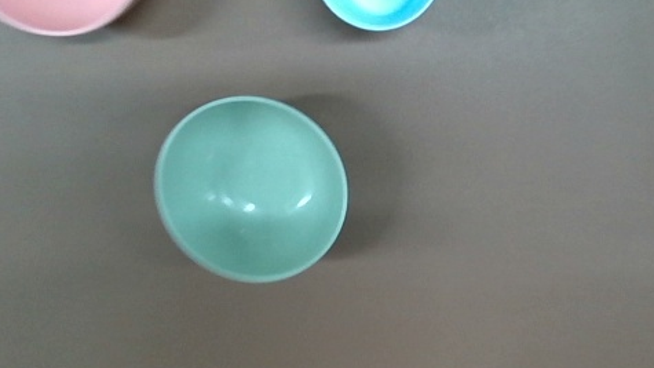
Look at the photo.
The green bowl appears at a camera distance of 16.3 inches.
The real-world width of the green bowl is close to 5.4 inches.
